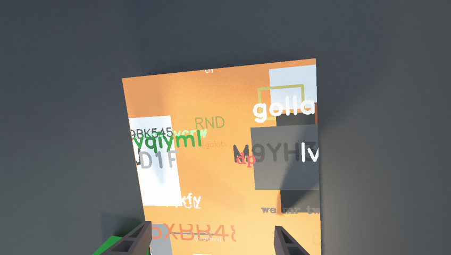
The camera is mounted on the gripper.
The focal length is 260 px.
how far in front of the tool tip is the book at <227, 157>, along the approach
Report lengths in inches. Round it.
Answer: The book at <227, 157> is 1 inch ahead.
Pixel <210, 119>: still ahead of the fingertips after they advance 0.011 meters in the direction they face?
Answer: Yes
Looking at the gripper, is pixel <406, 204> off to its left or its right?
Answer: Should be right.
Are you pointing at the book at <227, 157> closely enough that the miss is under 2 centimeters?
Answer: No
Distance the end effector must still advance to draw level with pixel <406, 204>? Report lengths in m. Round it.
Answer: 0.03 meters in the pointing direction.
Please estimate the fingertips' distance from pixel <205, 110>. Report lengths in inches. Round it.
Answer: I'd put it at 3 inches.
